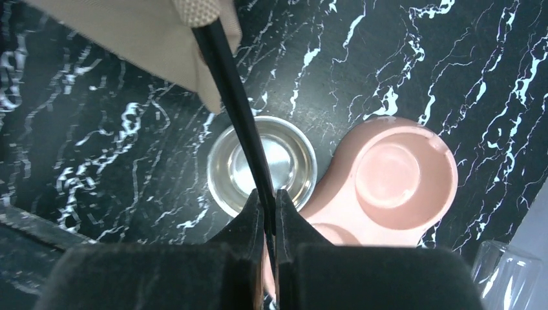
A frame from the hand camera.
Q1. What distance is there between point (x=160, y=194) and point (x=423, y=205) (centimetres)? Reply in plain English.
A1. Roughly 35.5 cm.

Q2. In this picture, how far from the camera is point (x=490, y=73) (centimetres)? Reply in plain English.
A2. Depth: 37.9 cm.

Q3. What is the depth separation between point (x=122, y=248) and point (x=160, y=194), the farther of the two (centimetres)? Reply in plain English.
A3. Approximately 35.0 cm.

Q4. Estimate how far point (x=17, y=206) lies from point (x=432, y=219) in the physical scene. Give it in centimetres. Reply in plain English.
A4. Just about 55.1 cm.

